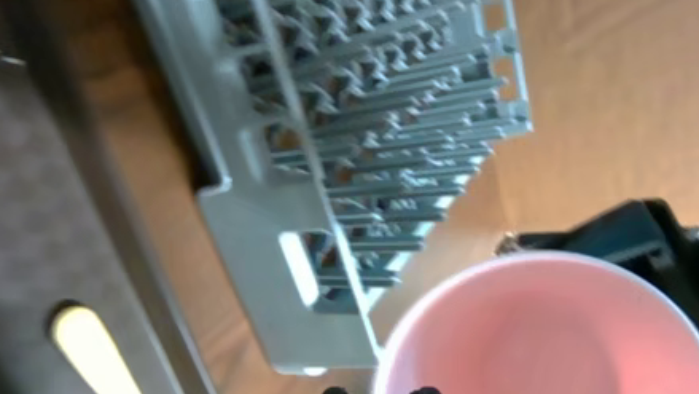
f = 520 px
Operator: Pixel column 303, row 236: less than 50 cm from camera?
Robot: yep
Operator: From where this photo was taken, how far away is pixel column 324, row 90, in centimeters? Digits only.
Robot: 44.1
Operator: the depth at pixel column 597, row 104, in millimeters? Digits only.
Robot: 757
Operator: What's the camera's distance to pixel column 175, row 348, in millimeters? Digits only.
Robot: 328
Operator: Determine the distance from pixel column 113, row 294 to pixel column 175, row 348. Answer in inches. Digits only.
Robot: 2.2
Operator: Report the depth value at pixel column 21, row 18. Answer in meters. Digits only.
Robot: 0.271
